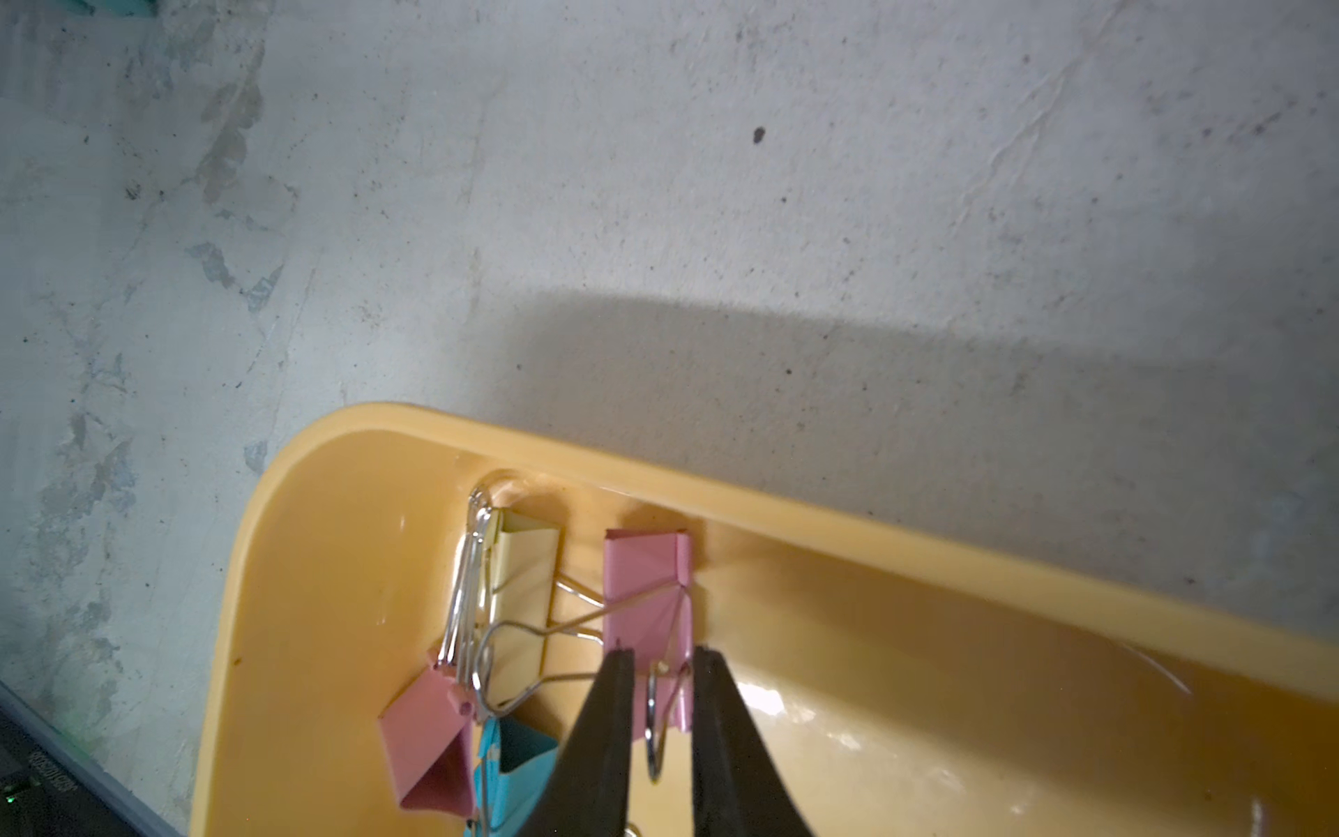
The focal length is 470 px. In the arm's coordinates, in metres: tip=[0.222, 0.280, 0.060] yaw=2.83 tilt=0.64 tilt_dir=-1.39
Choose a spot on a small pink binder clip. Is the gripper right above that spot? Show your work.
Small pink binder clip: at (644, 572)
Going straight down, the gripper lands at: (664, 683)
Offset right in the image ≈ -0.017 m
Offset up in the image ≈ 0.013 m
Image right, in the arm's axes = (cos(yaw), sin(yaw)) = (cos(2.83), sin(2.83)) = (-0.952, 0.307)
Image up, in the arm's axes = (-sin(yaw), cos(yaw)) = (-0.307, -0.952)
Move = offset right × image right + offset up × image up = -0.017 × (-0.952, 0.307) + 0.013 × (-0.307, -0.952) = (0.012, -0.018) m
Goal = tip + move = (0.222, 0.280) + (0.012, -0.018) = (0.234, 0.262) m
Distance to move = √(0.012² + (-0.018)²) = 0.022 m
Lined up (within 0.02 m)? 0.022 ≥ 0.02, so no
